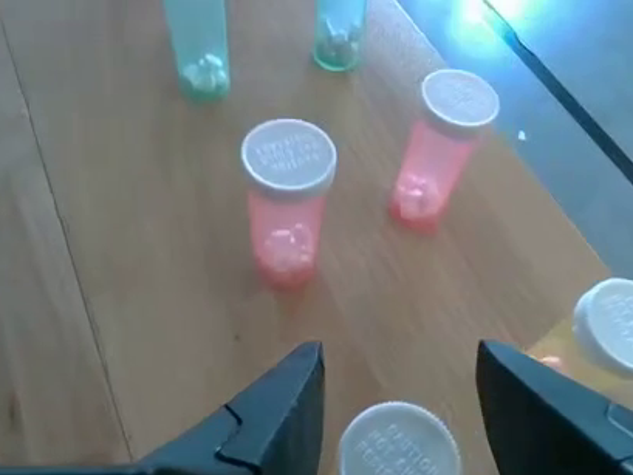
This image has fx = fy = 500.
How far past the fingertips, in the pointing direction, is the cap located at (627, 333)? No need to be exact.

2cm

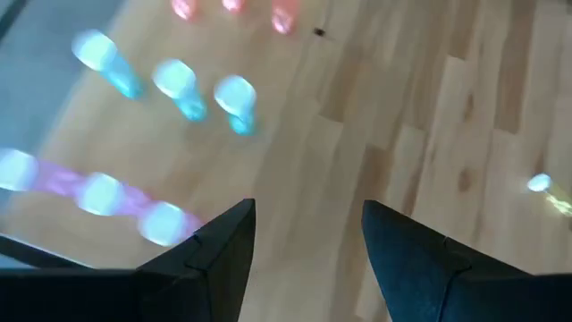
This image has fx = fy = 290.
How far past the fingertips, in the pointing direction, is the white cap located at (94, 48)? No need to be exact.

15cm

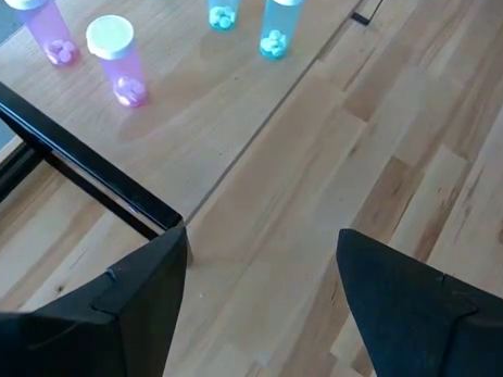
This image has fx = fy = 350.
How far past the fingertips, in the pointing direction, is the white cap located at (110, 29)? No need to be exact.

12cm

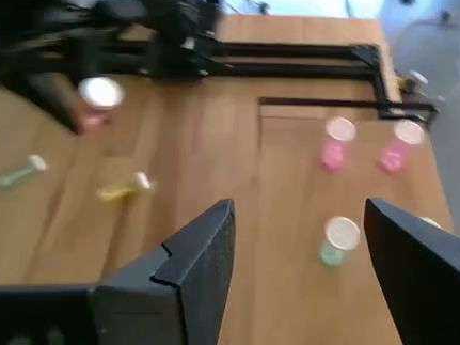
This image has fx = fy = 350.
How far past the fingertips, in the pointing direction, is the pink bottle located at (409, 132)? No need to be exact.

22cm

